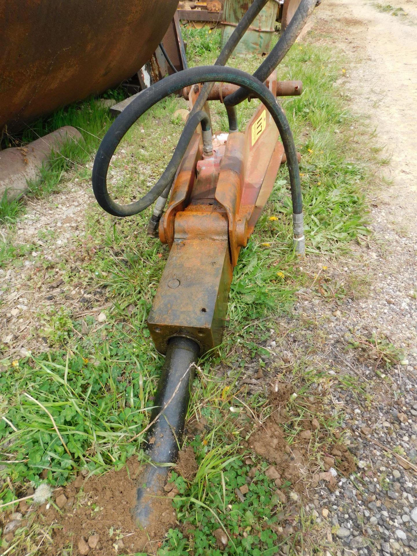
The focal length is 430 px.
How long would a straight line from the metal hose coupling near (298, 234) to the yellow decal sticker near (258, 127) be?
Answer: 0.38 m
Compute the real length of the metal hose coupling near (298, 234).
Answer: 0.13 m
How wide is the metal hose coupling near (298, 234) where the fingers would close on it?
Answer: 0.03 m
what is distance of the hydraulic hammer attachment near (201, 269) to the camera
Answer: 1.01 m
